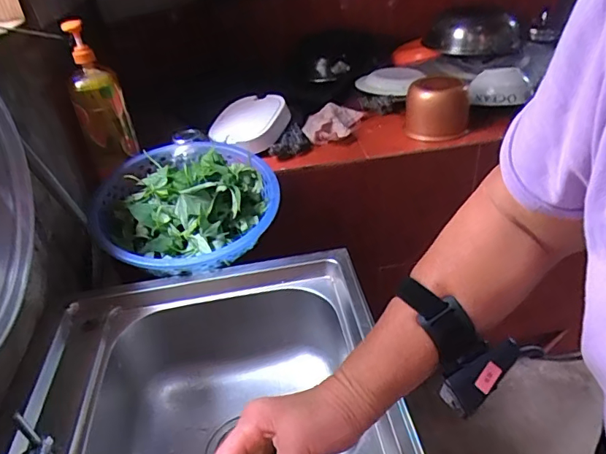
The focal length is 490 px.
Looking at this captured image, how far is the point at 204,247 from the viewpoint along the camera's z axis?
2.459 ft

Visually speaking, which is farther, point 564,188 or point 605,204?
point 564,188

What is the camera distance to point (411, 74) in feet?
4.182

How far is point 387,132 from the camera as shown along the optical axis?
1.071 metres

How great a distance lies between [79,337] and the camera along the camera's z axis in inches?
26.52

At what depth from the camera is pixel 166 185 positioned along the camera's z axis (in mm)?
779

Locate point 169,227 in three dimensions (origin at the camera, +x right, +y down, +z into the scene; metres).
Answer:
(-0.212, 0.001, 0.771)

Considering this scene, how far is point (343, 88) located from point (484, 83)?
382 millimetres

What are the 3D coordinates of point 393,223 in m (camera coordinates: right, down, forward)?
(0.217, -0.008, 1.165)

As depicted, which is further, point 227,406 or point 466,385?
point 227,406

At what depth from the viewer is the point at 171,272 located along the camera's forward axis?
2.440 ft

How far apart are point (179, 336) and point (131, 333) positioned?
0.227 feet

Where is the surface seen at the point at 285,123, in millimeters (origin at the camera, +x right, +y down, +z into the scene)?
(-37, -222, 1047)

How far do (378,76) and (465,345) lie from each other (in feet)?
3.229

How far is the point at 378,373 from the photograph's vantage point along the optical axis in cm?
38.7

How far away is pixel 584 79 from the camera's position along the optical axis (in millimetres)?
262

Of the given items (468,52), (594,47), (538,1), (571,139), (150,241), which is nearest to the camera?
(594,47)

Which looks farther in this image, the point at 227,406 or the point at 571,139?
the point at 227,406

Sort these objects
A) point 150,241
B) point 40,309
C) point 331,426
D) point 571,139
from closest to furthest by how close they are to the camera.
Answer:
point 571,139 < point 331,426 < point 40,309 < point 150,241

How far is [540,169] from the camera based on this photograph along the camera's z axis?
31.5 cm

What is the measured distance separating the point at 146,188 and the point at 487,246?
1.919 ft

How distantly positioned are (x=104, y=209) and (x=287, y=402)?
0.539 metres

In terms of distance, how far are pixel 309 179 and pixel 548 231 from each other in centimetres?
62.8
